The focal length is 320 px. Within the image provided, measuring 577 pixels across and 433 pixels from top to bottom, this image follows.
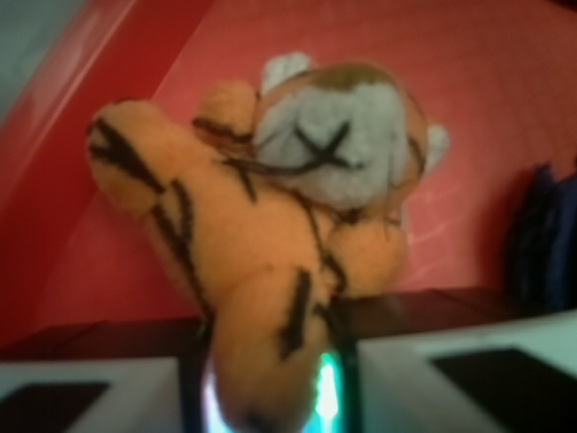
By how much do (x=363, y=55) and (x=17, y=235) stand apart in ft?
0.306

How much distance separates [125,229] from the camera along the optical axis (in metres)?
0.074

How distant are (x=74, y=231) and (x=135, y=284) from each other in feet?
0.066

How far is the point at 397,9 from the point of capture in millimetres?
90

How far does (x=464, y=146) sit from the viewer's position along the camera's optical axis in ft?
0.280

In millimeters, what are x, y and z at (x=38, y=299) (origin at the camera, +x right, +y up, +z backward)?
(-60, -20, -70)

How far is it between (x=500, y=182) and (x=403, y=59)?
42mm

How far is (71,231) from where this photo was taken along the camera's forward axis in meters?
0.073

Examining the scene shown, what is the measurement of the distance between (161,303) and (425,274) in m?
0.064

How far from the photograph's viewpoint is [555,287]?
0.064 m

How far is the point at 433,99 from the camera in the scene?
87mm

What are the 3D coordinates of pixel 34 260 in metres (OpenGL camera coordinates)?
(-0.057, -0.010, -0.066)

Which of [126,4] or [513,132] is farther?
[513,132]

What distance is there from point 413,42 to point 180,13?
62mm

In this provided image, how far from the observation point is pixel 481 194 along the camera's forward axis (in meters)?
0.083

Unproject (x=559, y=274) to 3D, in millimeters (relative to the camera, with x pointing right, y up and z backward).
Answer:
(56, -12, -64)

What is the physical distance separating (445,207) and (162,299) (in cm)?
7.3

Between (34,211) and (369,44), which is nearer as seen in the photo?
(34,211)

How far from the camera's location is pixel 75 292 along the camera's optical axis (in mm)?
72

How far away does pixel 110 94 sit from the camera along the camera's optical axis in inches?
2.66
